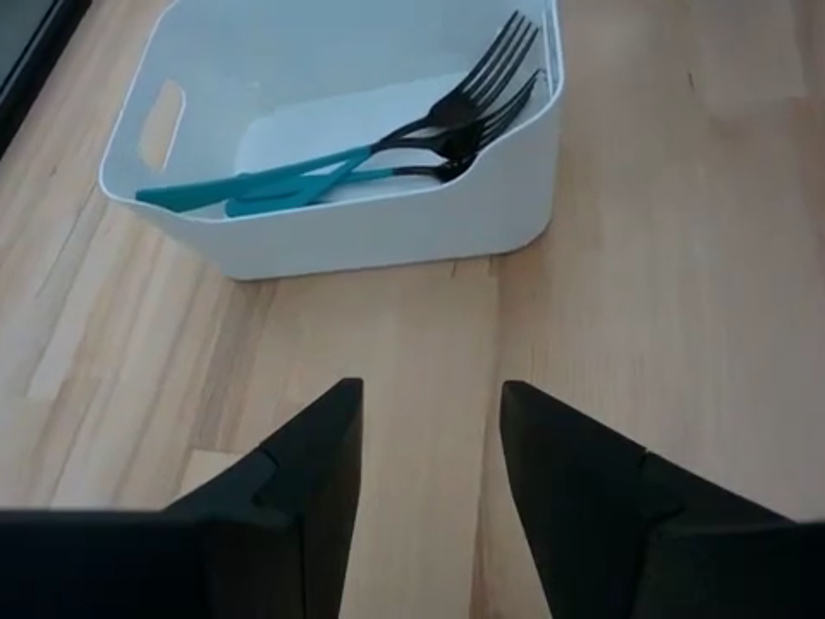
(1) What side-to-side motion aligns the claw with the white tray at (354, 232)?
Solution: left by 0.026 m
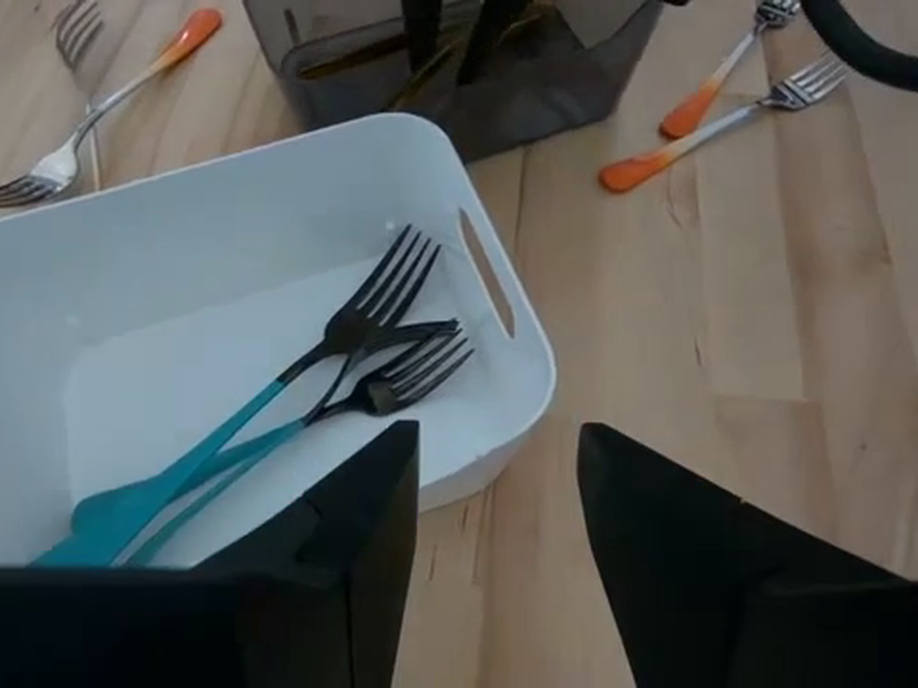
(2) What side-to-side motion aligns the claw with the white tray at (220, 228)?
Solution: left by 0.107 m
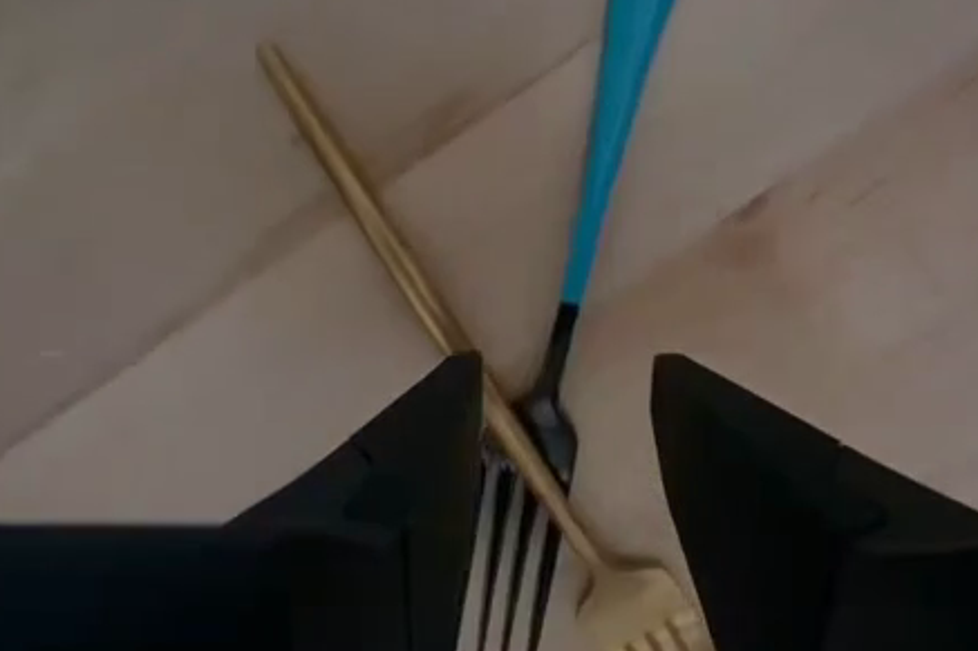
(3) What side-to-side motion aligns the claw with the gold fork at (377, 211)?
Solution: left by 0.038 m
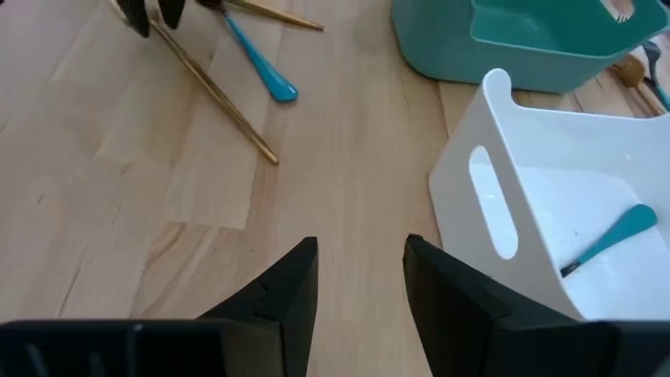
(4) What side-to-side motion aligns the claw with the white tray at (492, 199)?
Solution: right by 0.100 m
